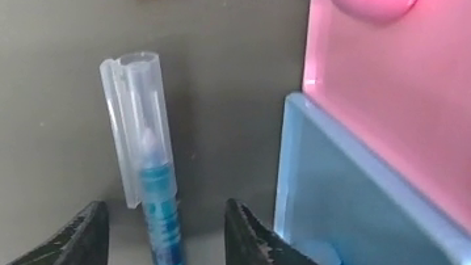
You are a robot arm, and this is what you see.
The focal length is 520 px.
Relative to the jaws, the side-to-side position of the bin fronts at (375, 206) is 4.3cm right.
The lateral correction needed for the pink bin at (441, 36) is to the right.
